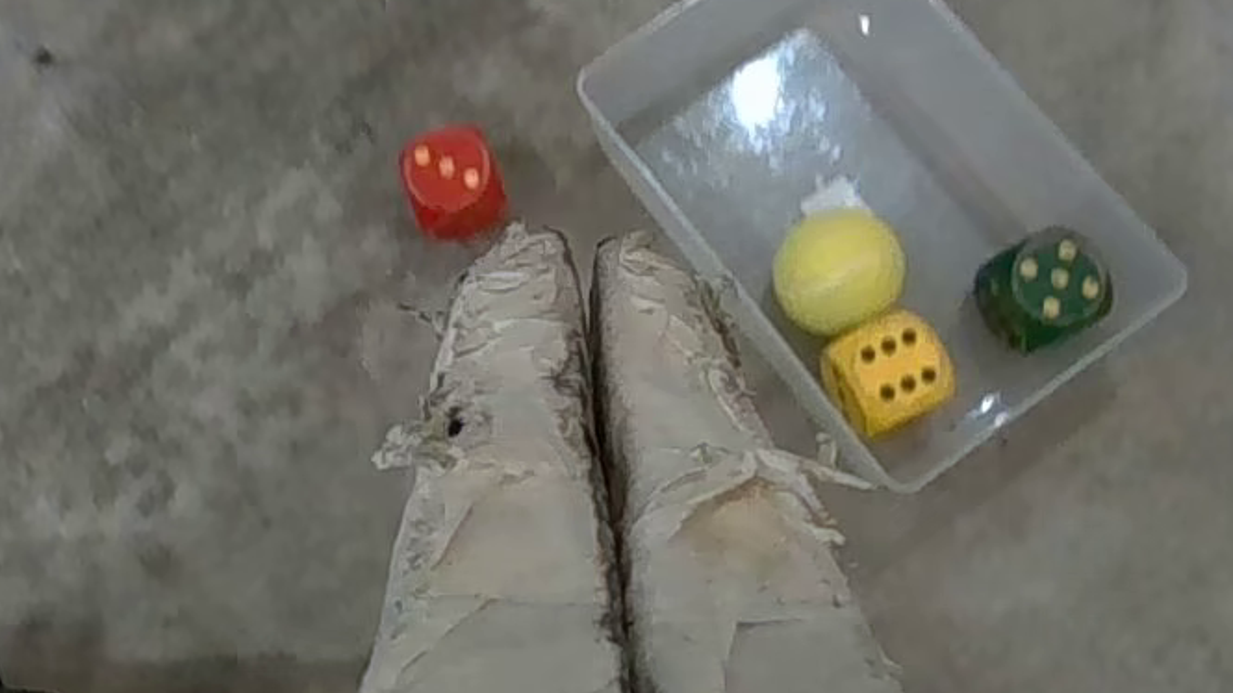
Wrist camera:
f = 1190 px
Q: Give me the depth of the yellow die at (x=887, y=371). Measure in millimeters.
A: about 580 millimeters
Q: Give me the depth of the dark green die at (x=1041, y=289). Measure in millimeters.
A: about 585 millimeters
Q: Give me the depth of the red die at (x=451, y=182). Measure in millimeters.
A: about 626 millimeters
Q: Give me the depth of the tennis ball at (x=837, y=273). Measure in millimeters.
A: about 587 millimeters
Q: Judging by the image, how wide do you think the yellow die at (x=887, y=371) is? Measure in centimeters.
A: about 5.9 centimeters
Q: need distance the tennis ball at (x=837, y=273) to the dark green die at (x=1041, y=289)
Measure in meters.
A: about 0.101 meters
